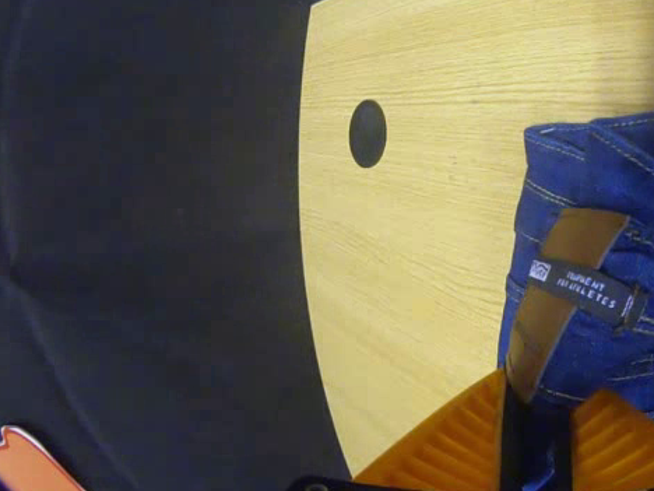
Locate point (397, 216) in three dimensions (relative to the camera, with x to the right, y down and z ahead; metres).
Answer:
(0.049, -0.023, 0.309)

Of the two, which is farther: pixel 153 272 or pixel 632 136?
pixel 153 272

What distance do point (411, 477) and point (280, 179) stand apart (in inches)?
15.23

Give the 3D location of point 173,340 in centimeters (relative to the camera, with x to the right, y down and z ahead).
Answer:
(-15.2, 10.0, 39.9)

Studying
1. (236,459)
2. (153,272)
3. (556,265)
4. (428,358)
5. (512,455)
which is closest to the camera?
(512,455)

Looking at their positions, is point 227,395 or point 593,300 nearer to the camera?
point 593,300

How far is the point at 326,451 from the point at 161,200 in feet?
1.26

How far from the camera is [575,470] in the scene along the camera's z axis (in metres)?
0.08

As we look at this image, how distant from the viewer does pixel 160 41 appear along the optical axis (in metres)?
0.34

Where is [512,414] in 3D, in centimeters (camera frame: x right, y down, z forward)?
(4.6, 5.5, 10.9)

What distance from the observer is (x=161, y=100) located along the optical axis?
0.36 m

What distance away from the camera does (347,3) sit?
0.34 meters

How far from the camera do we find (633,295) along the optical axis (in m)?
0.10

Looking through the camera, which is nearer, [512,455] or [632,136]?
[512,455]

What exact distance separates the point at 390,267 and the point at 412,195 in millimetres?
70

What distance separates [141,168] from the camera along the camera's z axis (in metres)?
0.36

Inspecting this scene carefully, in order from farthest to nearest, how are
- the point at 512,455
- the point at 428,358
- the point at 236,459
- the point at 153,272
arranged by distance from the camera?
the point at 236,459, the point at 153,272, the point at 428,358, the point at 512,455

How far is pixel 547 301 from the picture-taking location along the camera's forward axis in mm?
115

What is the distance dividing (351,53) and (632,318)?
0.32 metres

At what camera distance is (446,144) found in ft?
0.82

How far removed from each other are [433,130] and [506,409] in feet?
0.66

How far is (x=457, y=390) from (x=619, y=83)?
245mm

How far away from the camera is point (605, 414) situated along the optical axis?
9.6 cm
